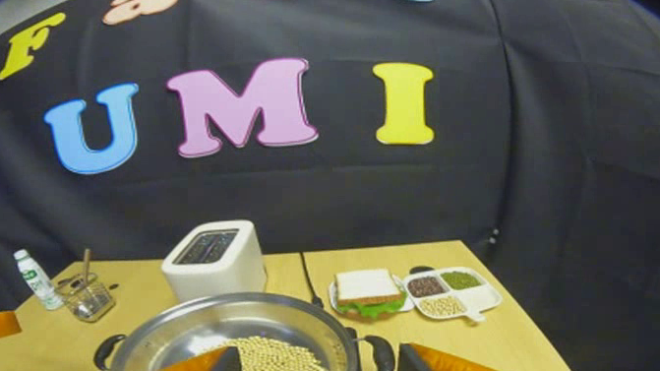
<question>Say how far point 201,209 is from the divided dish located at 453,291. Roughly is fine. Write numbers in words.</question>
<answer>six hundred twelve millimetres</answer>
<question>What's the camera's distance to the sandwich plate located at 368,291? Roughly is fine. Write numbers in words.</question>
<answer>four hundred twenty millimetres</answer>
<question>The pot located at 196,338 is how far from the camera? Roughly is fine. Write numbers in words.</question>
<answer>three hundred thirteen millimetres</answer>
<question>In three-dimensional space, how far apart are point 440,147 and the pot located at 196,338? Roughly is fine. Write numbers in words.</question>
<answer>seven hundred six millimetres</answer>
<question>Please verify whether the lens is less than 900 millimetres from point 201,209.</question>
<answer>yes</answer>
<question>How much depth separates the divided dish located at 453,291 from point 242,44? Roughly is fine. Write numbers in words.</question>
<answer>one hundred forty-two millimetres</answer>
